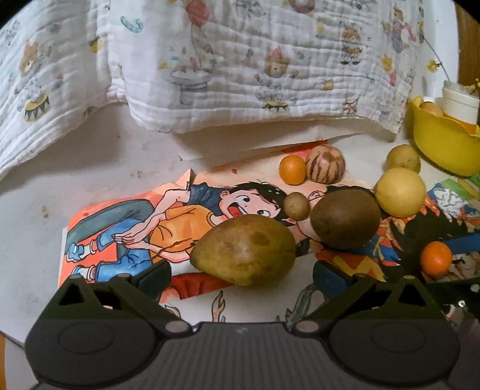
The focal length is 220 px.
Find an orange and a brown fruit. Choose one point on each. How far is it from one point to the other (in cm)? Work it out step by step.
Orange: at (292, 168), depth ~ 25.1 cm
Brown fruit: at (345, 217), depth ~ 16.0 cm
Offset across the image ~ 5.8 cm
Depth offset = 25.1 - 16.0 = 9.1 cm
Total distance = sqrt(offset across the image**2 + depth offset**2) = sqrt(5.8**2 + 9.1**2) = 10.8 cm
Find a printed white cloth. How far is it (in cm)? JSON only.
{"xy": [189, 65], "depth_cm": 13.8}
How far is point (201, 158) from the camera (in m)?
0.232
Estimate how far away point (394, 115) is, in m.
0.292
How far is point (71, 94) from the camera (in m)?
0.136
